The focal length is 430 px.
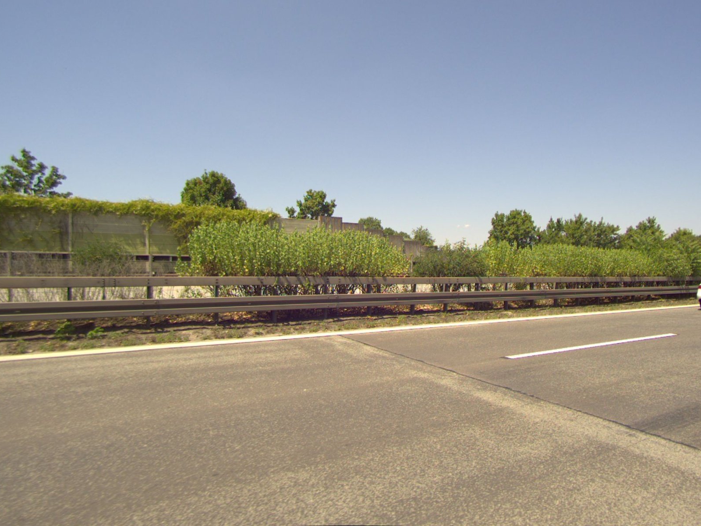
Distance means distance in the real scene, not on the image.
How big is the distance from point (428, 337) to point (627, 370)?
3.70 metres

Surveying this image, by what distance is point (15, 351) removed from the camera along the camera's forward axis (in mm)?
6968

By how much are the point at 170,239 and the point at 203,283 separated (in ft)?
67.6

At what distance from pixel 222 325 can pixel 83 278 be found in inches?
108

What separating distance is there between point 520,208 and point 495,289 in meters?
41.2

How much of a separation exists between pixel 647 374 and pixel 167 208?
2707 cm

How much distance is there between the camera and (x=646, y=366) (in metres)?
6.56

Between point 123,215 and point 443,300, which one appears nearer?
point 443,300

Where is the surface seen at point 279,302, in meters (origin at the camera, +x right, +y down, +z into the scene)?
(-1.61, 0.85, 9.78)

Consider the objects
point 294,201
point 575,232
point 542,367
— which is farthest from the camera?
point 575,232

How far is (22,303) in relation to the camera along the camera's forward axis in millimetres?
8070

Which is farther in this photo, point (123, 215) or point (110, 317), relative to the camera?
point (123, 215)

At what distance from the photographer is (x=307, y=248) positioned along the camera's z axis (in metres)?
10.6

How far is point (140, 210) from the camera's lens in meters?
26.8

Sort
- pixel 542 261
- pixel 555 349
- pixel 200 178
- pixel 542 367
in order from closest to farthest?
pixel 542 367
pixel 555 349
pixel 542 261
pixel 200 178

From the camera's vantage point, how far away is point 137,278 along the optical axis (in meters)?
9.55

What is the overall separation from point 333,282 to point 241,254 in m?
2.34

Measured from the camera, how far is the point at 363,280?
11125mm

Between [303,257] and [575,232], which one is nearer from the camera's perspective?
[303,257]

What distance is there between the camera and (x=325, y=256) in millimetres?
10695

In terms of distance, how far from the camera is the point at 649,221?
61.8 meters

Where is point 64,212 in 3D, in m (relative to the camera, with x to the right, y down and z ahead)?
(-16.26, -2.76, 24.70)

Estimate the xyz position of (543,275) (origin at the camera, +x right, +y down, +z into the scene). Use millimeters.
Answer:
(6755, 413, 14999)
